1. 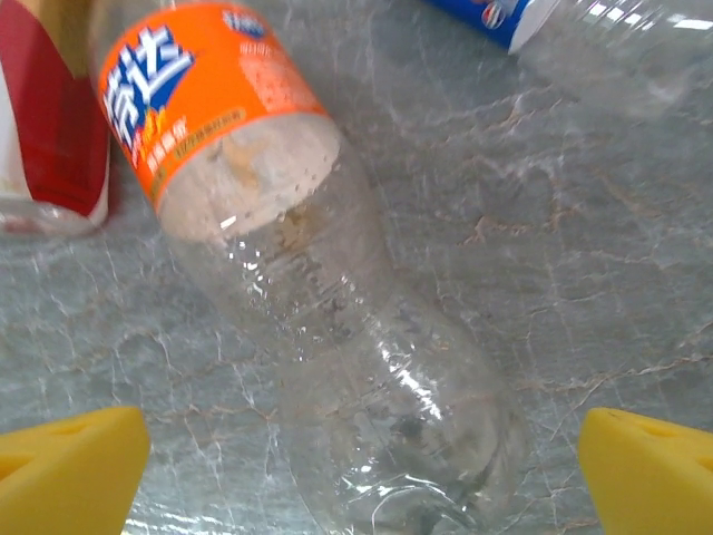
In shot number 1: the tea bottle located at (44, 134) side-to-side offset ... left: 11.7 centimeters
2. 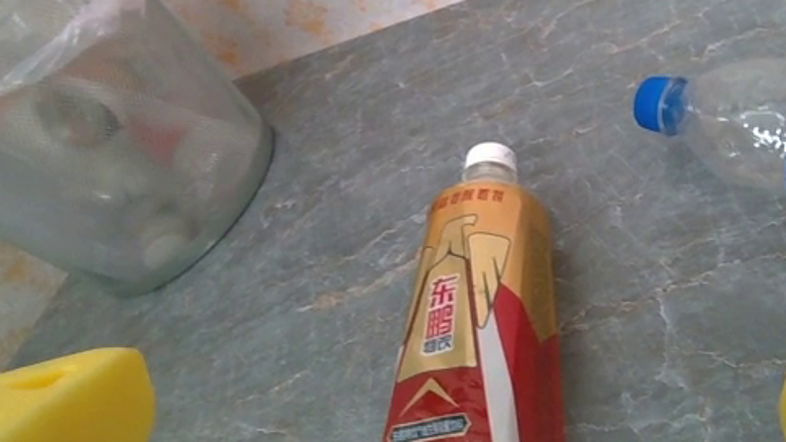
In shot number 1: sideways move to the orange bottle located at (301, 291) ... left: 1.8 centimeters
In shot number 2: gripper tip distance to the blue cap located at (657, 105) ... 26.0 centimeters
